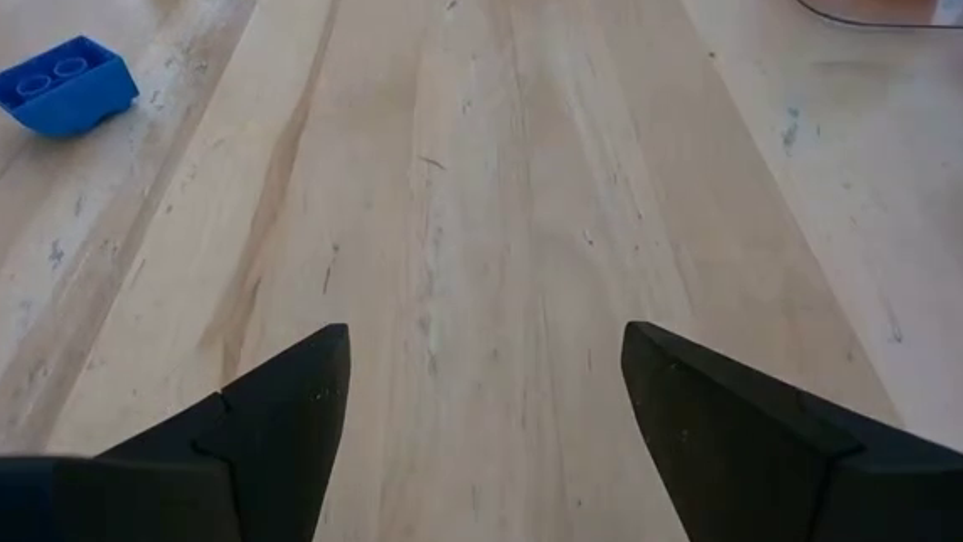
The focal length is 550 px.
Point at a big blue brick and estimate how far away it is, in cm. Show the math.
Position in the image: (68, 88)
Endpoints: (14, 116), (123, 61)
Size in pixels = sqrt((123 - 14)**2 + (116 - 61)**2) = 122 px
Actual size ~ 4.6 cm
Distance from the camera = focal length * actual size / size in pixels = 550 * 4.6 / 122 = 20.7 cm
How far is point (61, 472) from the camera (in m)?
0.04
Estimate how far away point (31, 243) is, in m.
0.20
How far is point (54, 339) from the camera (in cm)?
17.0
